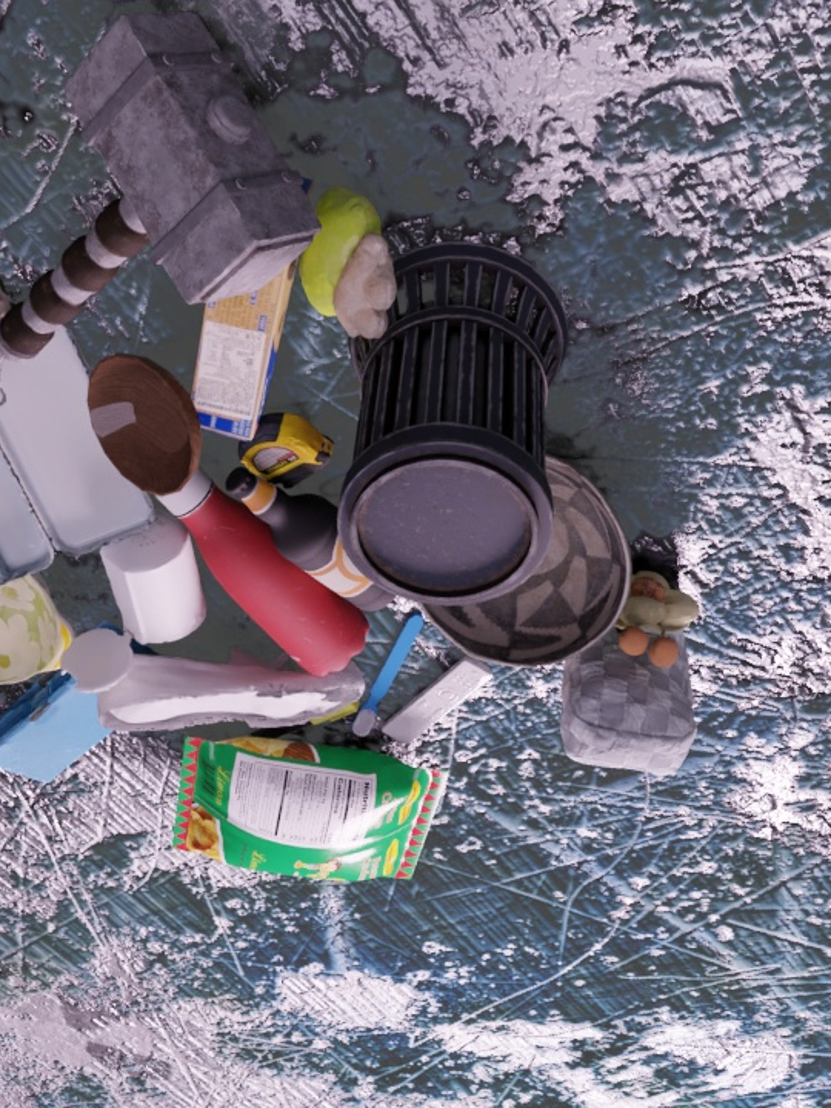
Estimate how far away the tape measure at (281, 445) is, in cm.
113.9
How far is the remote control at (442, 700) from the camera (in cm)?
133.2
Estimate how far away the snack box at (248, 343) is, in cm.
104.7
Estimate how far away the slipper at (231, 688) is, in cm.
129.7
